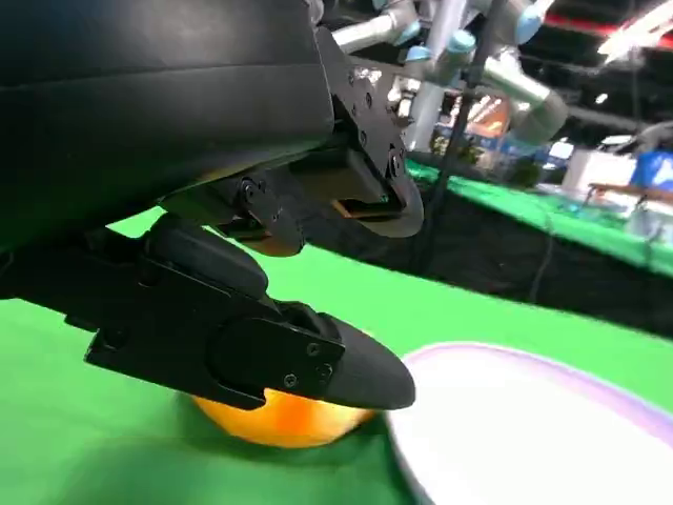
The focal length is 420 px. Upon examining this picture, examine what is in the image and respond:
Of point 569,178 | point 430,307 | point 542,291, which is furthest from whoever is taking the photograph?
point 569,178

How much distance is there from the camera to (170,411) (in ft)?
0.635

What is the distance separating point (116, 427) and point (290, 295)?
19.4 cm

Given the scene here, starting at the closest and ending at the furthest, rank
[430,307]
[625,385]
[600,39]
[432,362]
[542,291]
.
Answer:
1. [432,362]
2. [625,385]
3. [430,307]
4. [542,291]
5. [600,39]

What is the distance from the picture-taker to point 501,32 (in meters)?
1.527

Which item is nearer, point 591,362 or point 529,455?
point 529,455

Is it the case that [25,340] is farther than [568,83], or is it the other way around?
[568,83]

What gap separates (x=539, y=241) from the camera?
78.5cm

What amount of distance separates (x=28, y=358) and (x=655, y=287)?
3.081 ft

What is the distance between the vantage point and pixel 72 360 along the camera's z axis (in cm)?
21.2

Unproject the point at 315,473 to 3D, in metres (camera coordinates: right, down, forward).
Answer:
(-0.011, 0.095, 0.177)

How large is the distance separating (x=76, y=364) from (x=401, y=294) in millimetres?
293

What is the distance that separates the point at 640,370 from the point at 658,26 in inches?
241.59

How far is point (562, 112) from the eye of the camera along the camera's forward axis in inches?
52.91

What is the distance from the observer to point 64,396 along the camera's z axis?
0.188 metres

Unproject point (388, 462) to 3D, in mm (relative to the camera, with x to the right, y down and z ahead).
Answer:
(22, 98, 193)

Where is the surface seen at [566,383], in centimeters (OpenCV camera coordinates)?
(14.9, 8.7, 27.3)

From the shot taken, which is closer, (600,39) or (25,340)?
(25,340)

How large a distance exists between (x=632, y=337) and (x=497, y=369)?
287mm

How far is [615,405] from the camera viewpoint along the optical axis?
0.851 ft

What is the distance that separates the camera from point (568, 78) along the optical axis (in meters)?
5.090

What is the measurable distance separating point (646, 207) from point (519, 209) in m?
0.258

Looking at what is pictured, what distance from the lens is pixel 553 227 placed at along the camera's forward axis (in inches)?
30.59
